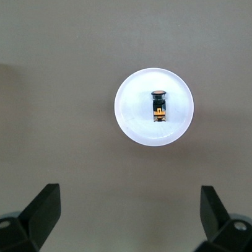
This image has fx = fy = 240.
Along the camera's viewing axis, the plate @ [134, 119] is 58.4 centimetres out.
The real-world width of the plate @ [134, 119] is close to 18.8 centimetres.
